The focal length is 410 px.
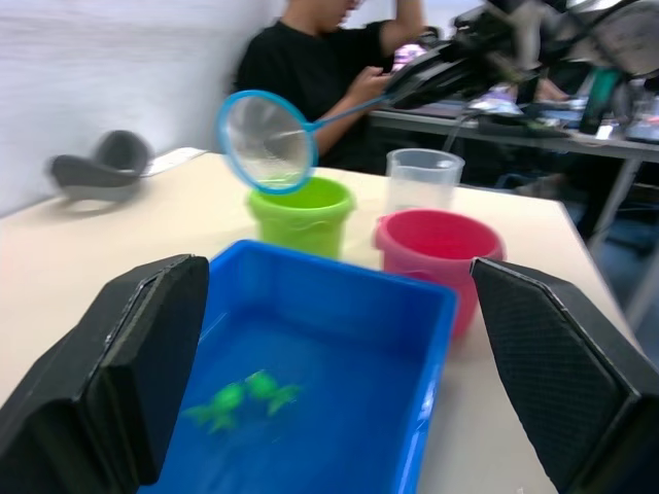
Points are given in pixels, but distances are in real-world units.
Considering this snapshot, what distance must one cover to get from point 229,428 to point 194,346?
214mm

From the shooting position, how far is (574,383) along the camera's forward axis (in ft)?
0.211

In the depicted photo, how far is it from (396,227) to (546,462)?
1.130 feet

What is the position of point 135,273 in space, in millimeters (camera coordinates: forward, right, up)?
(77, -36, -5)

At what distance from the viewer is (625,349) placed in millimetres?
61

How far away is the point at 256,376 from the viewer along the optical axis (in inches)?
12.45

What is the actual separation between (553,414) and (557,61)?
0.357 metres

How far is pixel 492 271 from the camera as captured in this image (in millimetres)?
92

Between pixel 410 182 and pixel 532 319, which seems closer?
pixel 532 319

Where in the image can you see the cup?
(424,177)

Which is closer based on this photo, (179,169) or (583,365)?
(583,365)

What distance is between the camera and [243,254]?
367 mm

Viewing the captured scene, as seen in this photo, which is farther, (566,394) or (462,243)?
(462,243)

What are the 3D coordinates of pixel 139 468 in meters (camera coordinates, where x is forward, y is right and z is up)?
(0.067, -0.031, -0.037)

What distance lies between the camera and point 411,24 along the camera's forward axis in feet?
3.423

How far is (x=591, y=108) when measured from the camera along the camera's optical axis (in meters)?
1.198

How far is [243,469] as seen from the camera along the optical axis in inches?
9.88
